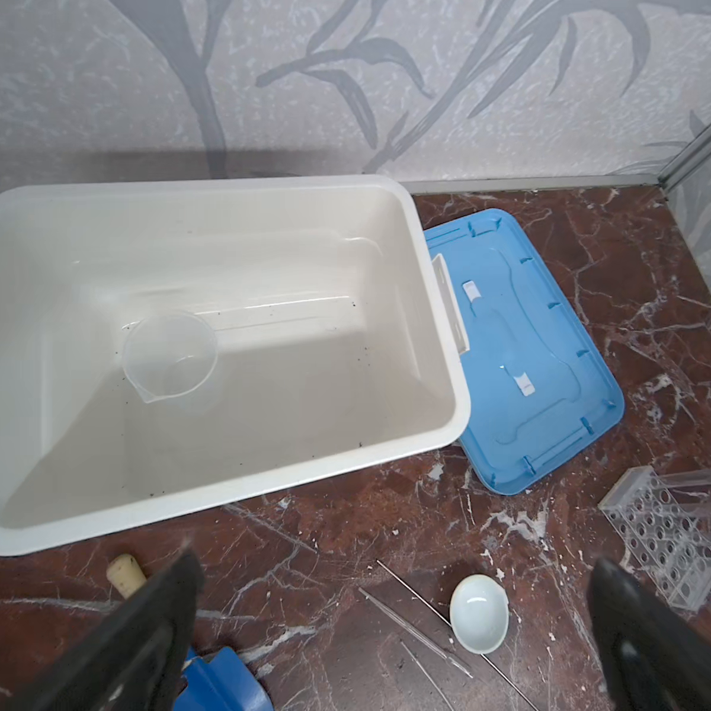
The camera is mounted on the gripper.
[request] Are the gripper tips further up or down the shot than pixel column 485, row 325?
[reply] Down.
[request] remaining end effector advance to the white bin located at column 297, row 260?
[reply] Approx. 36 cm.
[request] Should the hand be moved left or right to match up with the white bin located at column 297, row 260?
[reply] Left.
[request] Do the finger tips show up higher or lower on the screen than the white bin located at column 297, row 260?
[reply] Lower.
